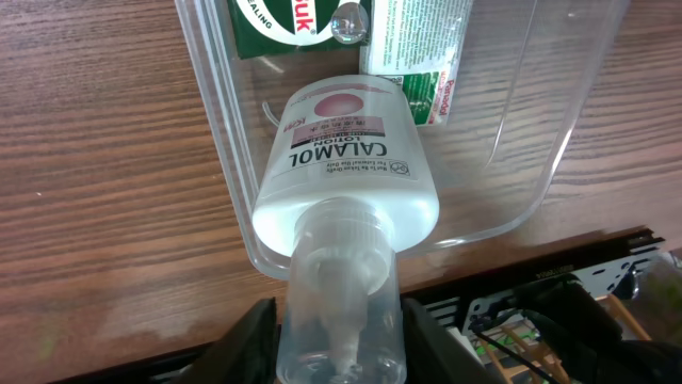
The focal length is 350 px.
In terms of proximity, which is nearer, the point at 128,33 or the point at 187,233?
the point at 128,33

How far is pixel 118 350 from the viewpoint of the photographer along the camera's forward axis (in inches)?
11.47

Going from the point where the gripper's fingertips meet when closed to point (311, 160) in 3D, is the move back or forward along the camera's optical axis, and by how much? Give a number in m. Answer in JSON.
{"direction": "forward", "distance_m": 0.021}

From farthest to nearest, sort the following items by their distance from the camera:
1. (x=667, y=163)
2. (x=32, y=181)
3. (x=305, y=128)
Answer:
(x=667, y=163)
(x=32, y=181)
(x=305, y=128)

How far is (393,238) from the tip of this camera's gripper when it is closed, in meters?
0.03

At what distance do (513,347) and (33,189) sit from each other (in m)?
0.45

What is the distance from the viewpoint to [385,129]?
0.427 ft

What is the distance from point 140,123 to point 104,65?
0.03 m

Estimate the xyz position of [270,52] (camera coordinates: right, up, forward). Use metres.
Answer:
(-0.033, 0.064, 0.158)

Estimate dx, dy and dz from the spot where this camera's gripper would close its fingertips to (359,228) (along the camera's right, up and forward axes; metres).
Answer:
(0.006, 0.024, 0.002)

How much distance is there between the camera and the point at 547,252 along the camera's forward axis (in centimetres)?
36.8

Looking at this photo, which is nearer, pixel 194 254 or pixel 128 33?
pixel 128 33

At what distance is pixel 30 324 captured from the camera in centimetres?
25.2

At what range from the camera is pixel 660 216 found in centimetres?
38.2

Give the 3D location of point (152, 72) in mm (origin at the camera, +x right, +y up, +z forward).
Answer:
(-97, 62, 176)

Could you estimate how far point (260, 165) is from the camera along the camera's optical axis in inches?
8.74

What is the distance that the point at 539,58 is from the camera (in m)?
0.23

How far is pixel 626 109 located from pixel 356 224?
29.3 cm

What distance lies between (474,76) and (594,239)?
27.7 cm

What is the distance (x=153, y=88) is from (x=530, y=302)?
15.00 inches

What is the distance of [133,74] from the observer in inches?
6.88

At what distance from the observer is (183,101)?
7.42 inches

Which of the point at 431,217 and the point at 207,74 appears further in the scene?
the point at 207,74

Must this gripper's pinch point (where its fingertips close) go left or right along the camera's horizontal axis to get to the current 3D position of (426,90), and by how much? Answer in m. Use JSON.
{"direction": "right", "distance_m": 0.046}

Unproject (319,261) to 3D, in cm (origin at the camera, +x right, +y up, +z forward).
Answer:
(-0.6, -1.8, 9.1)

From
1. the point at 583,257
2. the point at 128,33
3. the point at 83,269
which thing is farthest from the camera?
the point at 583,257

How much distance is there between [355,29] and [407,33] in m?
0.03
